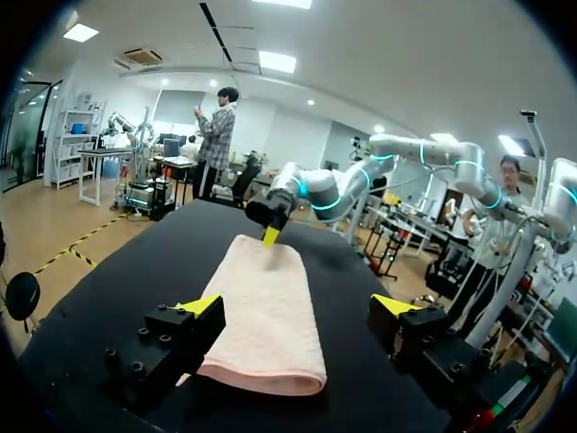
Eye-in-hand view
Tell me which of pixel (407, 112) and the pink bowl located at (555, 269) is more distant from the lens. no pink bowl visible
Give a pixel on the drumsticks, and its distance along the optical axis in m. no drumsticks visible
